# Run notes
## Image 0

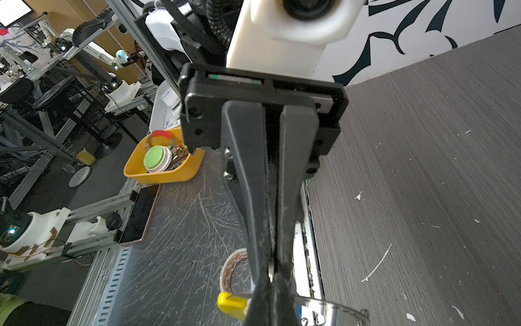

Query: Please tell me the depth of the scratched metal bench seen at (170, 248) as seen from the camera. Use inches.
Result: 22.0 inches
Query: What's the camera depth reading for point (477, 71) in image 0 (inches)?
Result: 19.6 inches
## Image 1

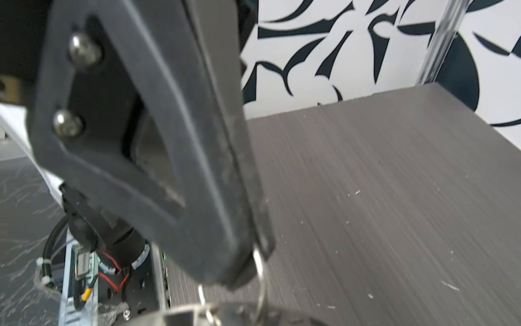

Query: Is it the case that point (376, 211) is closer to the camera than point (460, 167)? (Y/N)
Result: Y
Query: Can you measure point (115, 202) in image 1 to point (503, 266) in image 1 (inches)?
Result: 22.0 inches
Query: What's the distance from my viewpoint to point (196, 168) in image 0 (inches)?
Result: 26.3 inches
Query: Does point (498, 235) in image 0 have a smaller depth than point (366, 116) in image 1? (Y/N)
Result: Y
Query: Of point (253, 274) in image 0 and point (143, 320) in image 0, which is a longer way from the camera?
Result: Point (143, 320) in image 0
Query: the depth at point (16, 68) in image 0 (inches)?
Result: 100.1 inches
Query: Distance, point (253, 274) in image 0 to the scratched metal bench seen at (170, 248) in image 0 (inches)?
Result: 20.1 inches
